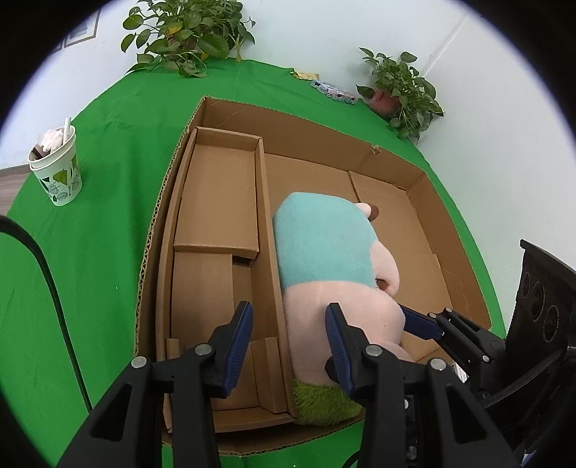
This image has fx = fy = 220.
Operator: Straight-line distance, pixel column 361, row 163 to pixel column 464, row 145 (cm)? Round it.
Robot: 67
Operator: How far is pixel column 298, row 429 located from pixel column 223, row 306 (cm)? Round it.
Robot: 10
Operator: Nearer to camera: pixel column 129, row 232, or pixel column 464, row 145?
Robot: pixel column 129, row 232
